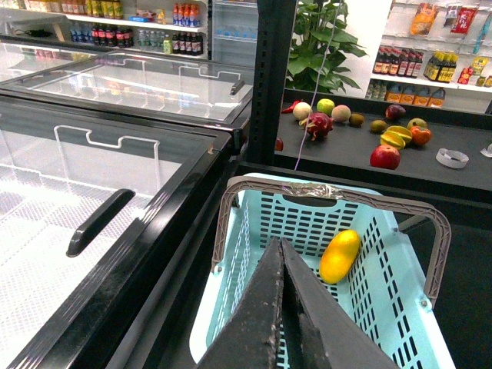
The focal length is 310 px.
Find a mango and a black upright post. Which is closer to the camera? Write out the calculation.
Mango: at (340, 254), depth: about 60.8 cm
Black upright post: at (271, 78), depth: about 78.7 cm
Compare the depths: 60.8 < 78.7
Closer: mango
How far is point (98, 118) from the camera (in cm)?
90.9
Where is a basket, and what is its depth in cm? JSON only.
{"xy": [399, 307], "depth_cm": 42.8}
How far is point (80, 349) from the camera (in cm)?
34.8
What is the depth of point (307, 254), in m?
0.693
